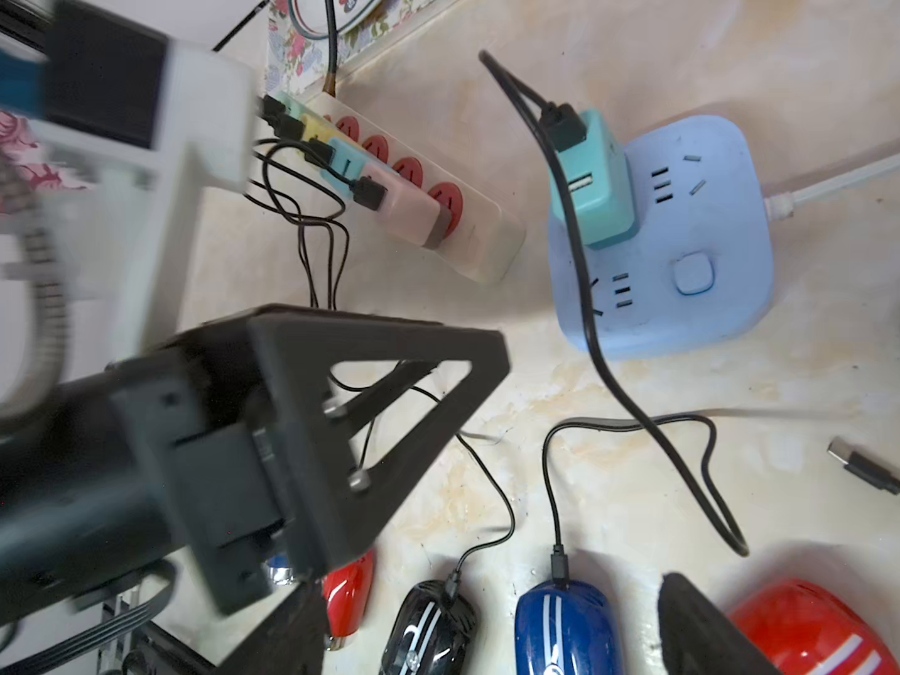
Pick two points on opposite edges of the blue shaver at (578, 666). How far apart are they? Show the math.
True size ≈ 5.2 cm
Endpoints: (517, 669), (622, 664)
Apparent size = sqrt((622 - 517)^2 + (669 - 664)^2) = 105 px
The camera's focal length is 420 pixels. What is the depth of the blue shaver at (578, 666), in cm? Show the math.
Distance from the camera = focal length * true size / apparent size = 420 * 5.2 / 105 = 20.8 cm
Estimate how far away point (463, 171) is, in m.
0.312
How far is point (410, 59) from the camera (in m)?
0.358
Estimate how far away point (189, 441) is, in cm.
10.0
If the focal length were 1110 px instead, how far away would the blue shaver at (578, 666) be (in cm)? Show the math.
Distance from the camera = focal length * true size / apparent size = 1110 * 5.2 / 105 = 55.0 cm
